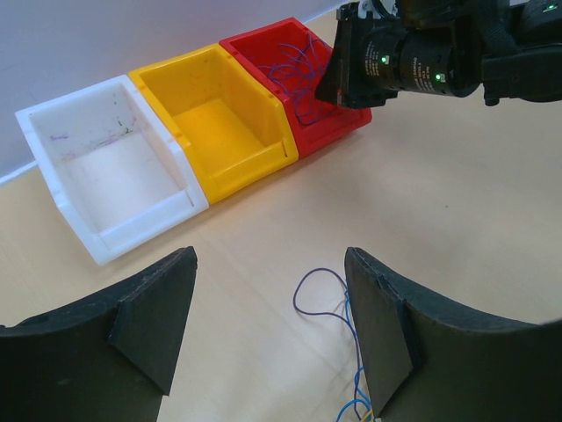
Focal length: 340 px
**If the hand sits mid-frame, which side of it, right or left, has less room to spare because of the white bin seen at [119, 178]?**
left

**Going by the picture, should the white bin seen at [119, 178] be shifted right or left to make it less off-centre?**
right

